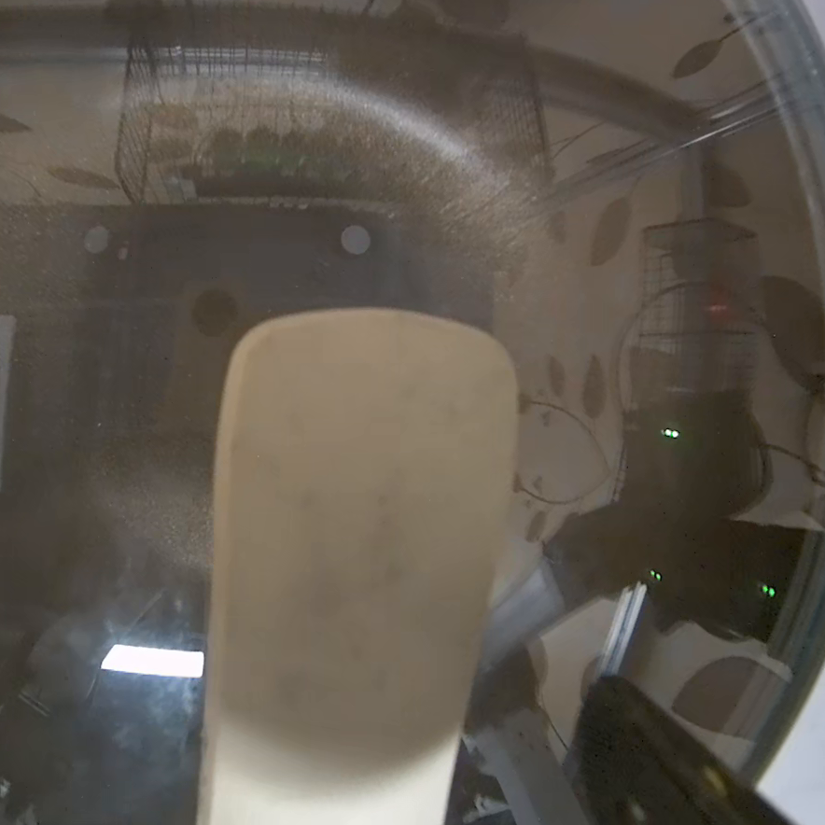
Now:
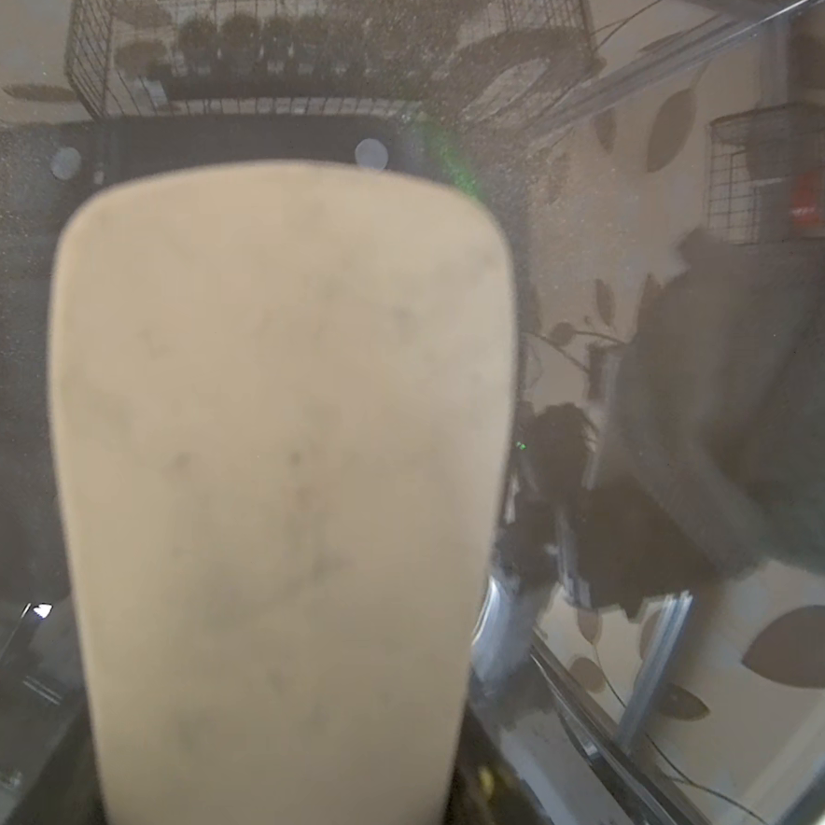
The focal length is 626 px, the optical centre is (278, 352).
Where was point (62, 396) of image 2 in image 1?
[235, 455]
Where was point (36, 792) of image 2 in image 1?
on the gripper
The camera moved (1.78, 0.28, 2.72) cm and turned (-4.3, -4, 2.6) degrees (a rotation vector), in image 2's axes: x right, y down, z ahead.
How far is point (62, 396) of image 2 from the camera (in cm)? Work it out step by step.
In image 1: (235, 455)
Lens distortion: small
Corrected for the turn = (235, 455) rotated by (4.3, 4, -2.6) degrees = (283, 408)
Parallax in x = 283 - 62 = 221 px
Pixels from centre = 283 - 278 = 5 px
Depth = (focal length * move right - pixels from centre * move ahead) / parallax = (626 * 1.78 - 5 * 2.72) / 221 = (1114.28 - 13.6) / 221 = 1100.68 / 221 = 5.0 cm
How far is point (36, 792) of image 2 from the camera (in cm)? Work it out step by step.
In image 1: it moves with the camera, so can't triangulate
Estimated depth ~ 6.9 cm
